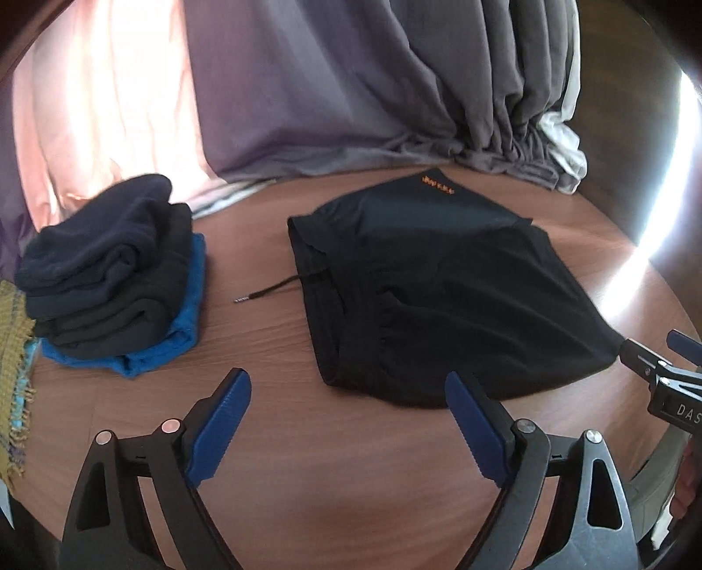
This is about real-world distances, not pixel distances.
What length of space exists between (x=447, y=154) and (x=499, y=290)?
0.40m

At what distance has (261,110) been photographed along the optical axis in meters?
0.34

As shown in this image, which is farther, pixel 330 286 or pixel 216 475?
pixel 330 286

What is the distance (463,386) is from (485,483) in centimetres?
12.1

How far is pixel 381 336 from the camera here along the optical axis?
0.21 m

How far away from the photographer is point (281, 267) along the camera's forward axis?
0.31 m

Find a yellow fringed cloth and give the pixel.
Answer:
(12, 377)

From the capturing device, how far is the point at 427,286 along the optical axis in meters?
0.23

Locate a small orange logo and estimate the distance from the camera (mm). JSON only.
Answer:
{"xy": [438, 184], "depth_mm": 421}

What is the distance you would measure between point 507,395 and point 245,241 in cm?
36.5

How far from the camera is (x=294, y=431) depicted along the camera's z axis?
0.598 ft

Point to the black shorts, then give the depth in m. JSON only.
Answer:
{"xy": [442, 299], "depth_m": 0.222}

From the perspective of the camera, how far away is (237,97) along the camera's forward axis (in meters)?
0.33

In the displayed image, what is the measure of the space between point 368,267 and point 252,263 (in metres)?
0.15

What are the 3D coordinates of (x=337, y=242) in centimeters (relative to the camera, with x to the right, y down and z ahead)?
(-1.2, -6.2, 29.4)

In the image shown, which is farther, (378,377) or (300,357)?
(300,357)

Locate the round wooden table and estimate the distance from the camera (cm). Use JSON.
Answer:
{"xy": [395, 496], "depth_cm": 14.4}

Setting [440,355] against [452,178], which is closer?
[440,355]

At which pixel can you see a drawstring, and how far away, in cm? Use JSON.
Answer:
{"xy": [255, 295], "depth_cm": 27.8}

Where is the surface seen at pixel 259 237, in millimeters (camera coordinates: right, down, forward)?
(-125, -86, 360)

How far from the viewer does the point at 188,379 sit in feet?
0.70

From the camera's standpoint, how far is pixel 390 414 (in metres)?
0.19
